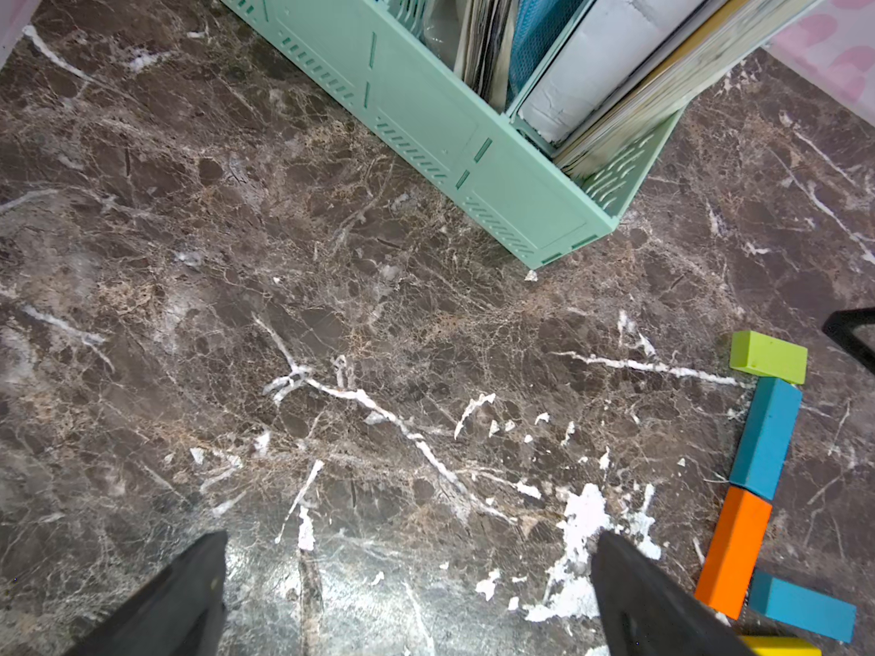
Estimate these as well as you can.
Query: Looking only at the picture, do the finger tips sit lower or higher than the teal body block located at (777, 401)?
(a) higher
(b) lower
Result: b
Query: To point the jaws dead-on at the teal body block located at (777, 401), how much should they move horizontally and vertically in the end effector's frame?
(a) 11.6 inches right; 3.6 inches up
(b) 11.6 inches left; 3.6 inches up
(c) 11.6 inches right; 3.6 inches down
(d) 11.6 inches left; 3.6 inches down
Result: c
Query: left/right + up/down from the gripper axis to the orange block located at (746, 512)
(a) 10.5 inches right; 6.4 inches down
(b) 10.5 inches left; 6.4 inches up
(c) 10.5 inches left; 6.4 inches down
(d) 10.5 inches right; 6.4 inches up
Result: a
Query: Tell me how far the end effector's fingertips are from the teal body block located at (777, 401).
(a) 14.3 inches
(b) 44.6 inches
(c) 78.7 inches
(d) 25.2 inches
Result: a
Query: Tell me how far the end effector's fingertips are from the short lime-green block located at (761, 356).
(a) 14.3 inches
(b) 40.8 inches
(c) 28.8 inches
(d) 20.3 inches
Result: a
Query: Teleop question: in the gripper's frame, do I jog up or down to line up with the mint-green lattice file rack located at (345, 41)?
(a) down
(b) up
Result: b
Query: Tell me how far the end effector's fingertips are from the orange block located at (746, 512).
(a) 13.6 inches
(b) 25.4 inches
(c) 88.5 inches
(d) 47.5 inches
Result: a
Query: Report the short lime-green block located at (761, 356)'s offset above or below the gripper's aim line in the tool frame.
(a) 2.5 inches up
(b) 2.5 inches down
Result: b
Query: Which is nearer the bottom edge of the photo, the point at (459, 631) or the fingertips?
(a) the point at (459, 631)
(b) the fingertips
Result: a
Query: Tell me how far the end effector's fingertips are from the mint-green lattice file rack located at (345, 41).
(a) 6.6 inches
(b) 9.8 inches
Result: b
